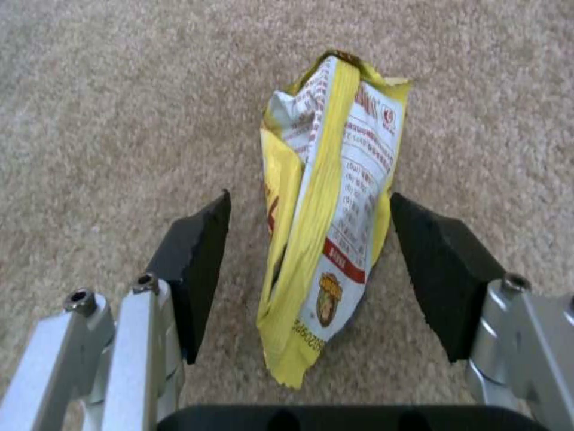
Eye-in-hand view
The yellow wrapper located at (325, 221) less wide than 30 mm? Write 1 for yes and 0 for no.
0
